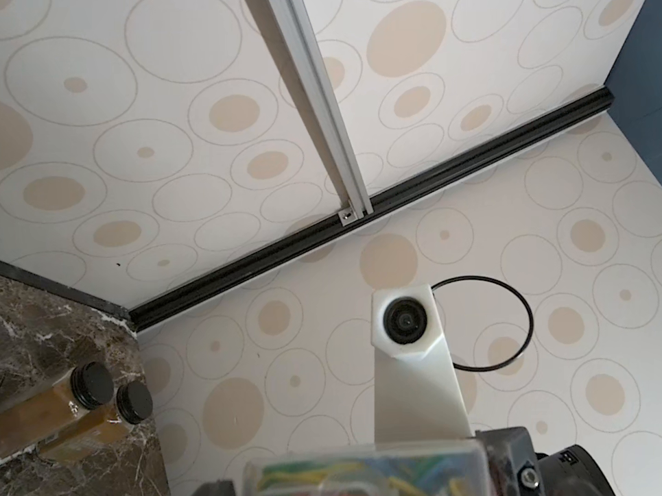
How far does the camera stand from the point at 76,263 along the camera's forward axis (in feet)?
2.306

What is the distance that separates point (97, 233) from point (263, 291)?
28.5 cm

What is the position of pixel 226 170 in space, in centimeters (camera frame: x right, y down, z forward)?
(-13.7, -10.0, 65.5)

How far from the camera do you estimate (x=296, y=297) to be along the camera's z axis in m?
0.843

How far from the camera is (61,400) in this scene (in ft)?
1.550

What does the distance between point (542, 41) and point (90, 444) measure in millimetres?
755

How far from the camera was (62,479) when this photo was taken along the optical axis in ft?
1.794

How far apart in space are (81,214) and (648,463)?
85.0 cm

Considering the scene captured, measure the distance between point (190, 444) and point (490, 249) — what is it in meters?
0.590

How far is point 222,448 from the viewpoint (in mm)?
785

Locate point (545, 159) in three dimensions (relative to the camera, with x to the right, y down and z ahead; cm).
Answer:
(40.9, -15.7, 82.1)

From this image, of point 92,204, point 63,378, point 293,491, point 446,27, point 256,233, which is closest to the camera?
point 293,491

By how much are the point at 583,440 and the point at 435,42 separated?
586mm

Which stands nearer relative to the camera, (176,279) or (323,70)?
(323,70)

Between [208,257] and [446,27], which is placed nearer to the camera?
[446,27]

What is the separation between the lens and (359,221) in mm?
844

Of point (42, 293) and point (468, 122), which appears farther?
point (468, 122)

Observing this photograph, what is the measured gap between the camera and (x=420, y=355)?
221mm

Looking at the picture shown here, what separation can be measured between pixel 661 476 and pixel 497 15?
2.159 ft

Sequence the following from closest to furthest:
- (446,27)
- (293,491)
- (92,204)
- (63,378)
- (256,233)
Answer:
(293,491)
(63,378)
(446,27)
(92,204)
(256,233)

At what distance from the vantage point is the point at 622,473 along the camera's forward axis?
0.631 m

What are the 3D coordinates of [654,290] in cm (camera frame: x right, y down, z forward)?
(54.0, 6.7, 69.9)

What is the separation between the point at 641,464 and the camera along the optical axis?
629 millimetres
